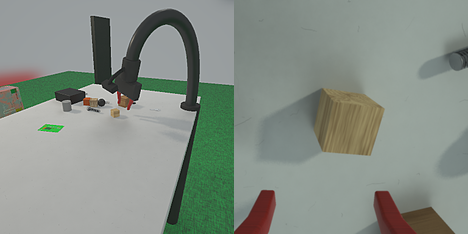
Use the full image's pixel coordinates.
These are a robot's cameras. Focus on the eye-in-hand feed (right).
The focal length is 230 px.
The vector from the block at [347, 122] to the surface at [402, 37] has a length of 2.6 in.
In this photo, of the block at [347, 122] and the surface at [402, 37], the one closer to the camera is the block at [347, 122].
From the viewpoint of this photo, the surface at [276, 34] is 4.9 in away.
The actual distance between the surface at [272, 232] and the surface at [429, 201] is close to 5.3 in.
